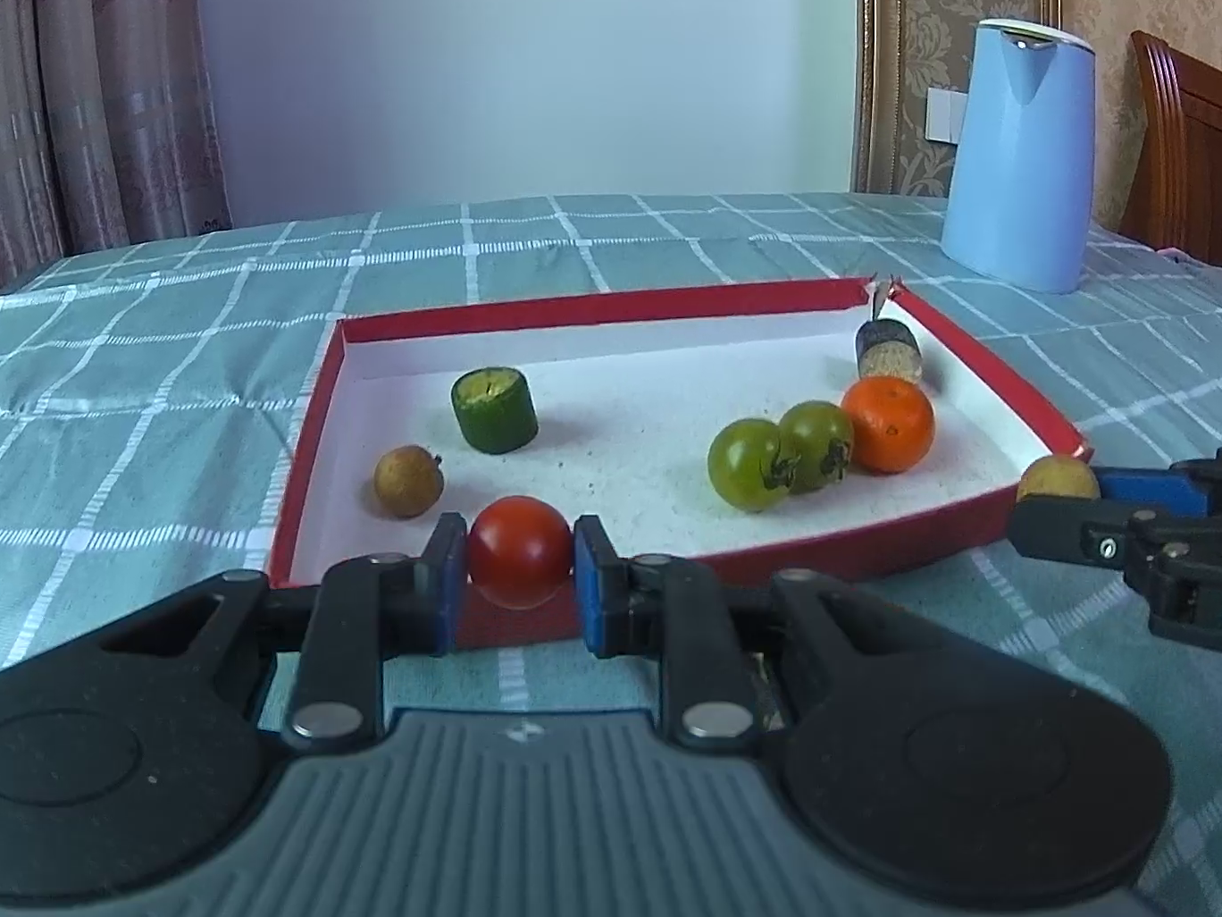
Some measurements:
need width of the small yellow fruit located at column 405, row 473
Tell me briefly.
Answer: Something like 1.0 inches.
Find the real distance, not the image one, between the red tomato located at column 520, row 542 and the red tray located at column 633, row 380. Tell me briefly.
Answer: Roughly 7.9 inches.
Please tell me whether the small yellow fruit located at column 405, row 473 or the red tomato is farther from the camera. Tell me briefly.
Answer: the small yellow fruit
